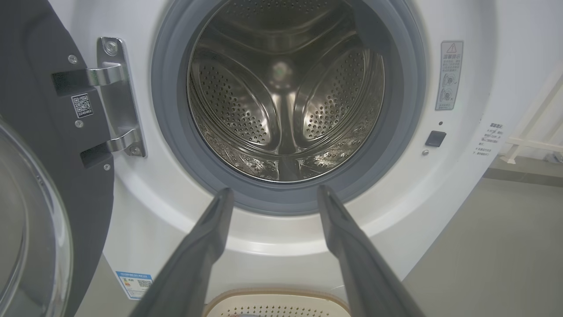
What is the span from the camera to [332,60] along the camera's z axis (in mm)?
562

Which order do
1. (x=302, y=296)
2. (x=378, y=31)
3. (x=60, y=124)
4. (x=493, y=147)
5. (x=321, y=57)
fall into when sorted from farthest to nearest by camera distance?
(x=321, y=57) > (x=302, y=296) > (x=493, y=147) > (x=378, y=31) > (x=60, y=124)

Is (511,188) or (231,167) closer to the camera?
(231,167)

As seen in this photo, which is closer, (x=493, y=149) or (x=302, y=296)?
(x=493, y=149)

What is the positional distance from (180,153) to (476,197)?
1386 mm

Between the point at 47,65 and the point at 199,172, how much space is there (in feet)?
0.616

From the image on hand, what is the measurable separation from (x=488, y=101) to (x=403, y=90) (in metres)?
0.104

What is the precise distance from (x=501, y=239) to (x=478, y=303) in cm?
41.7

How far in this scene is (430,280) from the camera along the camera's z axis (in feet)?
2.124

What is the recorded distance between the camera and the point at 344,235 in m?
0.077

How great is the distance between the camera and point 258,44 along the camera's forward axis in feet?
1.741

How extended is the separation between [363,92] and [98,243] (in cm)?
64.5

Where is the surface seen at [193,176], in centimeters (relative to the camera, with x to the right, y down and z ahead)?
(-12.8, 1.0, 31.4)

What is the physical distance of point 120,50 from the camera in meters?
0.222

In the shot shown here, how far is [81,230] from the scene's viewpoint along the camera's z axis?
0.219m

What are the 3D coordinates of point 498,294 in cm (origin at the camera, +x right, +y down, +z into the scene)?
(66.6, 38.3, 62.7)

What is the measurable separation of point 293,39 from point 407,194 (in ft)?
1.442

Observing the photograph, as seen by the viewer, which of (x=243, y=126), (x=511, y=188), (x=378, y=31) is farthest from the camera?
(x=511, y=188)

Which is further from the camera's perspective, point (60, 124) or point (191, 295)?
point (60, 124)

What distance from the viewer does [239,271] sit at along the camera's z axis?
41.1 centimetres

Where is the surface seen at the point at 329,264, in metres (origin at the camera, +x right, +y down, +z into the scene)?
(0.092, 0.183, 0.416)

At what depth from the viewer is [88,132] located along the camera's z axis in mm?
209

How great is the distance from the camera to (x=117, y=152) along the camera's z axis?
28.0 centimetres
